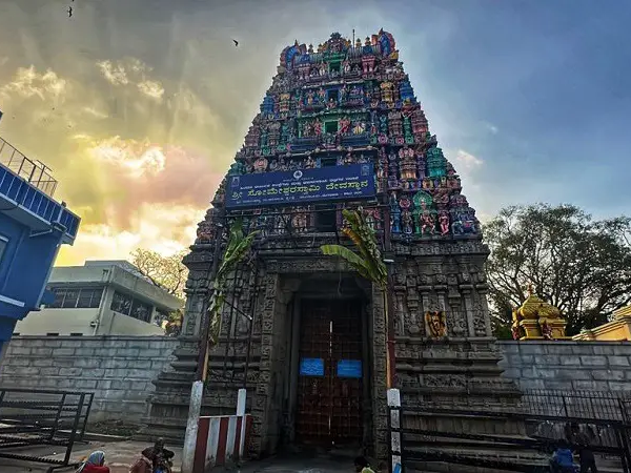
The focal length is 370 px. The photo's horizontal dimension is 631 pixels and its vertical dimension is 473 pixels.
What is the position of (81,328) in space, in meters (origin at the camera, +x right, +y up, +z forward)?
(-12.89, -5.05, 20.16)

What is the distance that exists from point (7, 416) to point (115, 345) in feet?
21.6

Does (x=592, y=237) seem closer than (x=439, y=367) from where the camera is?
No

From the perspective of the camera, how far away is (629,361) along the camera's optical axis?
10895 mm

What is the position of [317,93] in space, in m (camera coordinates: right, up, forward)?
(0.06, 6.41, 16.60)

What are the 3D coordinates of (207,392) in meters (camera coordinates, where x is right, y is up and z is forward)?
(-3.15, -4.55, 10.79)

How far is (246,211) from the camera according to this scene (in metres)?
12.1

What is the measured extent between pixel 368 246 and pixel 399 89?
32.6 ft

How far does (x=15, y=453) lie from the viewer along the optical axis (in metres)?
7.93

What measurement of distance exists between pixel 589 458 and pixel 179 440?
29.8 feet

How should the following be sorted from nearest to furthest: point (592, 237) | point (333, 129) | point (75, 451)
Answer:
point (75, 451)
point (333, 129)
point (592, 237)

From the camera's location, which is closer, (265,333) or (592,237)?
(265,333)

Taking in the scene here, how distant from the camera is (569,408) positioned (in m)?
10.7

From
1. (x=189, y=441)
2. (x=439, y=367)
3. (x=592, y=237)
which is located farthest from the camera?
(x=592, y=237)

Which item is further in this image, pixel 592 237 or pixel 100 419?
pixel 592 237

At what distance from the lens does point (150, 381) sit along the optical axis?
12657 millimetres

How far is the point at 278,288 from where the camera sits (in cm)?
1172

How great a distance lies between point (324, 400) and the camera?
11.7m

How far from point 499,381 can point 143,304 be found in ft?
69.2

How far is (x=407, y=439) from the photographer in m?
9.41

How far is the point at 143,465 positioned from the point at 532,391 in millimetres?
10655

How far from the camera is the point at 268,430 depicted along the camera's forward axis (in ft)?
33.4

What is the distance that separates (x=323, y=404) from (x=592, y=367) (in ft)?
26.1
